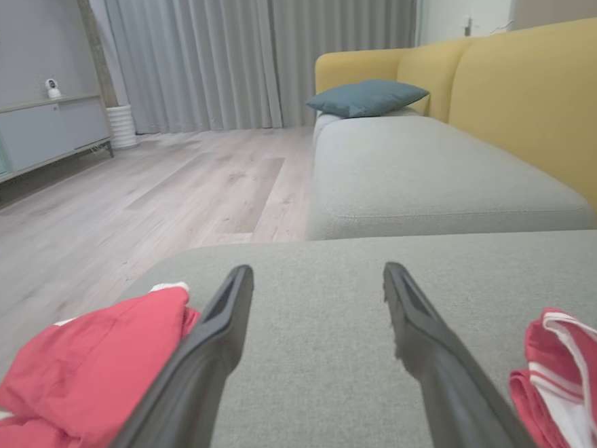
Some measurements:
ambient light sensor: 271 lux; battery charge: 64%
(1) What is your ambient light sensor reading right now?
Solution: My ambient light sensor reads 271 lux.
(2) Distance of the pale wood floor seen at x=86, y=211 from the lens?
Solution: 1.73 m
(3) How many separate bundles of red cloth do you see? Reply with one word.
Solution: Two
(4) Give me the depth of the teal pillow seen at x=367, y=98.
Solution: 1.65 m
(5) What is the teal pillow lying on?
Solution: The teal pillow is lying on the sofa's grey seat.
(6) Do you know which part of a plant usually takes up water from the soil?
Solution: The roots
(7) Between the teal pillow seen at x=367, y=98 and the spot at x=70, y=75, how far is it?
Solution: 2.63 m
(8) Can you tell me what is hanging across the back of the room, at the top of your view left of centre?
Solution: Those are long grey curtains.
